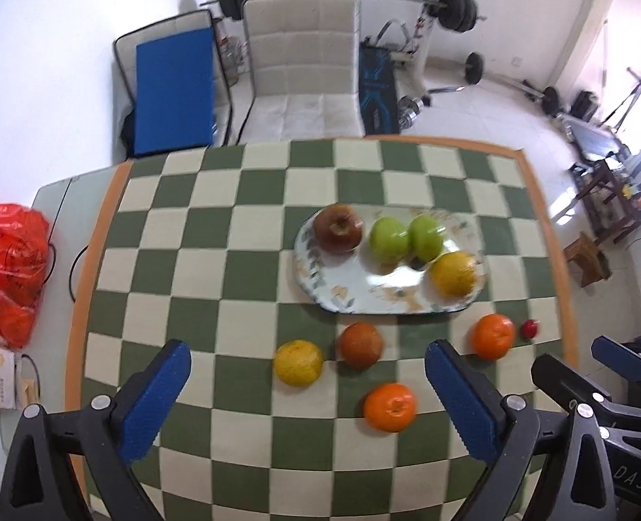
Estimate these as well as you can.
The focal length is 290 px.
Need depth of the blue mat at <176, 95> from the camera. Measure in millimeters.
I'd say 746 millimeters.
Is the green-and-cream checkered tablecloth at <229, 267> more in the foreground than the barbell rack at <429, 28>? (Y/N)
Y
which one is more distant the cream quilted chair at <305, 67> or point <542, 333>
It's the cream quilted chair at <305, 67>.
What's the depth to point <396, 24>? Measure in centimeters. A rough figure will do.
142 centimeters or so.
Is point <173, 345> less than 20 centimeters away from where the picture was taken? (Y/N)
Y
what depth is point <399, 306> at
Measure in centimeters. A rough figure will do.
Around 35 centimeters.
